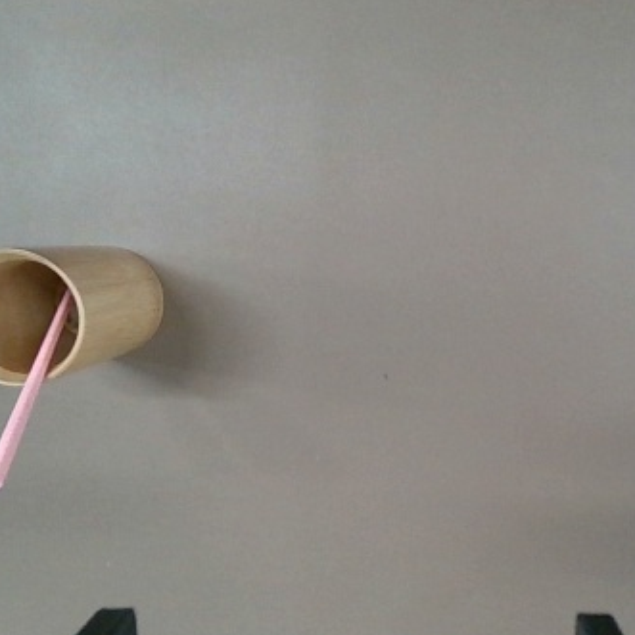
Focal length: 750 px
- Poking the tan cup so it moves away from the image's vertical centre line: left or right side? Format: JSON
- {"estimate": "right"}
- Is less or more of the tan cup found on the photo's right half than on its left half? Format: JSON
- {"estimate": "less"}
